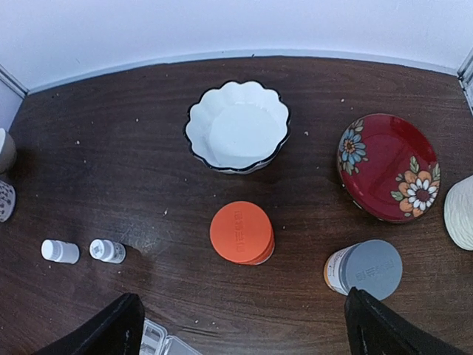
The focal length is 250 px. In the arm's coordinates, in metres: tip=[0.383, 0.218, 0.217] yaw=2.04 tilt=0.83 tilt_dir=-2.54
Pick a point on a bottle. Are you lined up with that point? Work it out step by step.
Bottle: at (106, 251)
Spot straight below the gripper: (270, 288)
Gap right in the picture ~ -0.200 m
Gap up in the picture ~ 0.039 m
Picture right, in the arm's axes = (cos(yaw), sin(yaw)) = (cos(2.04), sin(2.04)) = (-0.452, 0.892)
Picture up, in the arm's axes = (-sin(yaw), cos(yaw)) = (-0.892, -0.452)
Move = gap right * picture right + gap up * picture up = -0.200 * (-0.452, 0.892) + 0.039 * (-0.892, -0.452) = (0.056, -0.196) m
Goal = tip + move = (0.383, 0.218) + (0.056, -0.196) = (0.439, 0.022) m
Length of the move = sqrt(0.056**2 + (-0.196)**2) = 0.204 m
Lined up (within 0.02 m)? 0.204 >= 0.02, so no
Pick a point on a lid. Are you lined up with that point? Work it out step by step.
Lid: at (373, 266)
Spot straight below the gripper: (270, 288)
Gap right in the picture ~ 0.090 m
Gap up in the picture ~ 0.014 m
Picture right, in the arm's axes = (cos(yaw), sin(yaw)) = (cos(2.04), sin(2.04)) = (-0.452, 0.892)
Picture up, in the arm's axes = (-sin(yaw), cos(yaw)) = (-0.892, -0.452)
Move = gap right * picture right + gap up * picture up = 0.090 * (-0.452, 0.892) + 0.014 * (-0.892, -0.452) = (-0.053, 0.074) m
Goal = tip + move = (0.383, 0.218) + (-0.053, 0.074) = (0.330, 0.292) m
Length of the move = sqrt((-0.053)**2 + 0.074**2) = 0.091 m
Lined up (within 0.02 m)? 0.091 >= 0.02, so no
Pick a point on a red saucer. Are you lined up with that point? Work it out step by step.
Red saucer: at (386, 159)
Spot straight below the gripper: (270, 288)
Gap right in the picture ~ 0.171 m
Gap up in the picture ~ 0.152 m
Picture right, in the arm's axes = (cos(yaw), sin(yaw)) = (cos(2.04), sin(2.04)) = (-0.452, 0.892)
Picture up, in the arm's axes = (-sin(yaw), cos(yaw)) = (-0.892, -0.452)
Move = gap right * picture right + gap up * picture up = 0.171 * (-0.452, 0.892) + 0.152 * (-0.892, -0.452) = (-0.213, 0.084) m
Goal = tip + move = (0.383, 0.218) + (-0.213, 0.084) = (0.170, 0.302) m
Length of the move = sqrt((-0.213)**2 + 0.084**2) = 0.229 m
Lined up (within 0.02 m)? 0.229 >= 0.02, so no
